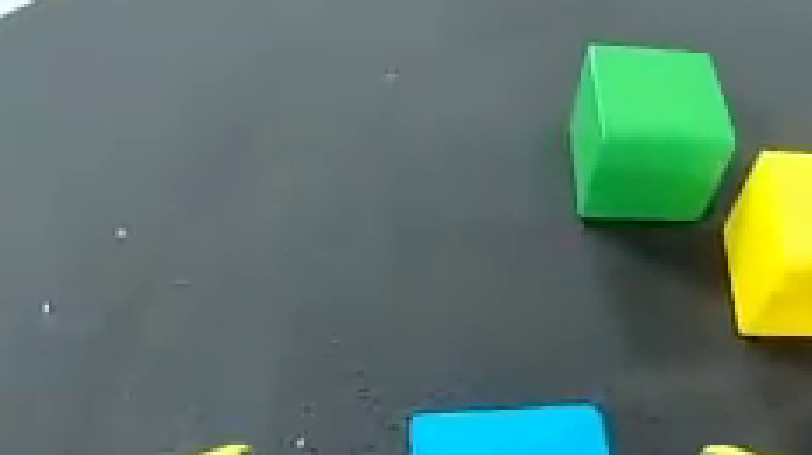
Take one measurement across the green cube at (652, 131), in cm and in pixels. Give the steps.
Real size ≈ 4.0 cm
Edges: (652, 47), (652, 222)
Size in pixels = 222 - 47 = 175 px
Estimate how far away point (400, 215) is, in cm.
16.9
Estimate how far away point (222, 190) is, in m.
0.170
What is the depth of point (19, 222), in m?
0.159
